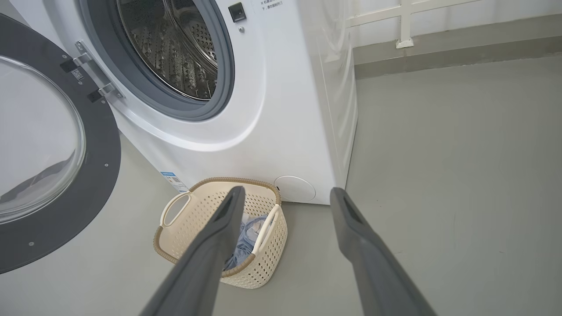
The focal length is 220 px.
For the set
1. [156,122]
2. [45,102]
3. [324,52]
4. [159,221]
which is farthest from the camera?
[159,221]

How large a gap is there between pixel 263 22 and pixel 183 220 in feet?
1.595

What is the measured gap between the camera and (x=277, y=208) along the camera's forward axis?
42.3 centimetres

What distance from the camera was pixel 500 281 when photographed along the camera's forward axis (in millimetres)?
336

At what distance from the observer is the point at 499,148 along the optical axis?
1.699 feet

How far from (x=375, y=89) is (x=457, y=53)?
326 millimetres

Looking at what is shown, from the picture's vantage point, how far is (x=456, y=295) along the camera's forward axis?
344 millimetres

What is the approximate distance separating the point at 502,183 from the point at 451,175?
96 mm

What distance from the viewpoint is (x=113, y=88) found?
494mm

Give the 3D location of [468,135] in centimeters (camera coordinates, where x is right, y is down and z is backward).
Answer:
(51.6, -6.1, -57.9)

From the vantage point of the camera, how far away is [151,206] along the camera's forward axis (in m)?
0.796

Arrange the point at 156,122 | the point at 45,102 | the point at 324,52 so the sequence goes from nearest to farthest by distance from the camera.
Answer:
1. the point at 324,52
2. the point at 45,102
3. the point at 156,122

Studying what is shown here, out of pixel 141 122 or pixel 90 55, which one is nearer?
pixel 90 55

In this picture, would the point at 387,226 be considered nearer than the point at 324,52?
No

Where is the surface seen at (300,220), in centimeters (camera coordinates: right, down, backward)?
(5.3, 15.9, -55.2)

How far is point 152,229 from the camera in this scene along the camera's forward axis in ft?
2.316

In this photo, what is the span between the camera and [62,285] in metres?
0.630

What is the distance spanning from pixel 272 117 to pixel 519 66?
0.972 m

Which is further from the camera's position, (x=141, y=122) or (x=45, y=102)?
(x=141, y=122)

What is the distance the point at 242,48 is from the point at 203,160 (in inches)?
12.80

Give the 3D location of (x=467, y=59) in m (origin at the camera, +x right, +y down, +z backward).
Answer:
(0.730, -0.386, -0.814)

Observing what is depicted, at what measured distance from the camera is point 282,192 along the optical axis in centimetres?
55.8

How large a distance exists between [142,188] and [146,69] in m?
0.594
